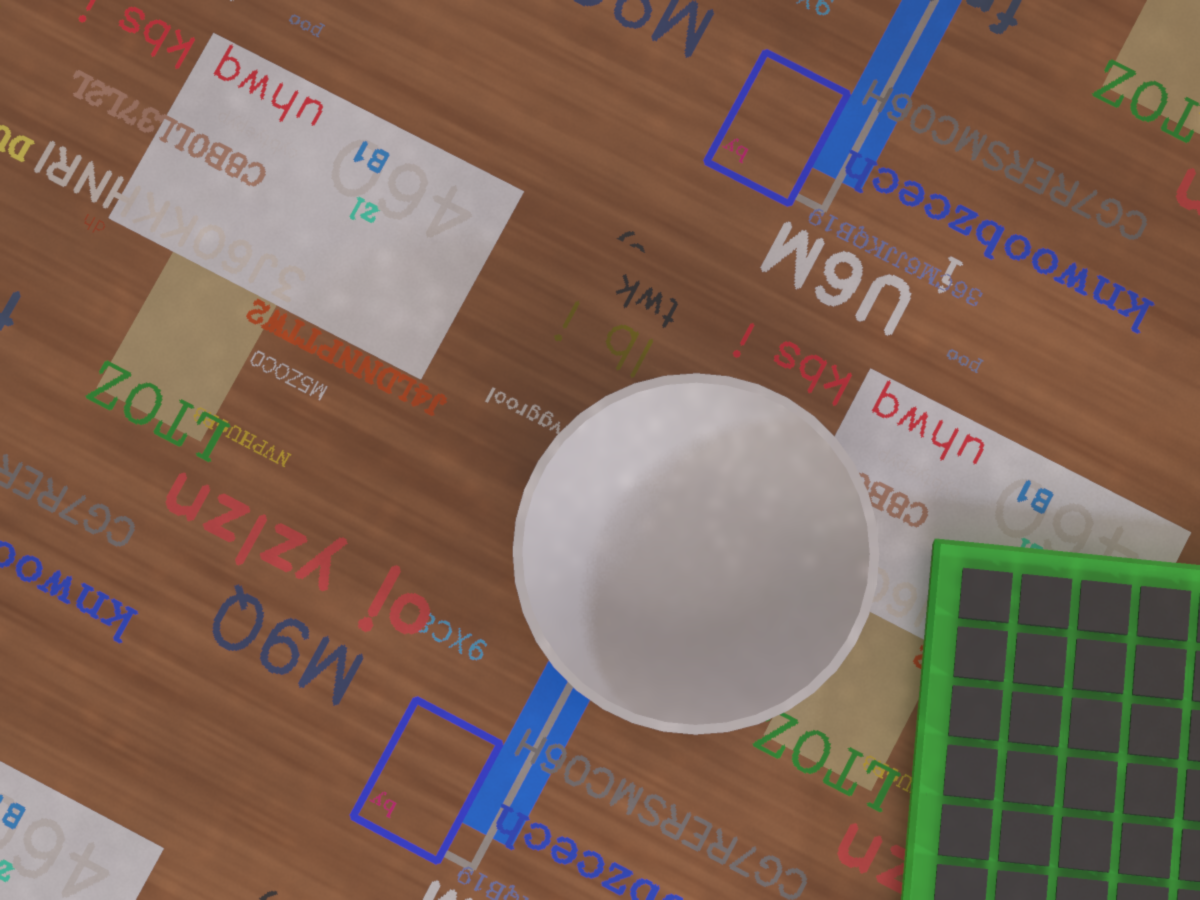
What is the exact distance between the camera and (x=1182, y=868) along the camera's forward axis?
1300 mm

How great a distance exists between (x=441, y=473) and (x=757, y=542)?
10.5 cm

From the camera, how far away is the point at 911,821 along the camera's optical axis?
1307 mm

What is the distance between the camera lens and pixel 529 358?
135.0 centimetres

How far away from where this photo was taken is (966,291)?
135.4 cm

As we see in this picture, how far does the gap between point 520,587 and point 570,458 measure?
4.6 cm

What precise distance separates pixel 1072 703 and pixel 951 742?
0.132ft

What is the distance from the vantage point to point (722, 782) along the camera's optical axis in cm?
132.2

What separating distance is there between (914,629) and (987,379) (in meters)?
0.086

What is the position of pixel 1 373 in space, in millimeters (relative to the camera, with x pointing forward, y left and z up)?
(1348, 195, 25)

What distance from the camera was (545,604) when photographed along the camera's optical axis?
131.1 cm

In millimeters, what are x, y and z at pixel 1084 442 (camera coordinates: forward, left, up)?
(1344, -158, 2)

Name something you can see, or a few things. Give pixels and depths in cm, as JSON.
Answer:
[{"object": "bowl", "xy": [696, 553], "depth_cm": 133.3}]

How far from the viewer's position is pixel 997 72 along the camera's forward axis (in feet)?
4.493

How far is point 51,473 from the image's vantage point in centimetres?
134.2
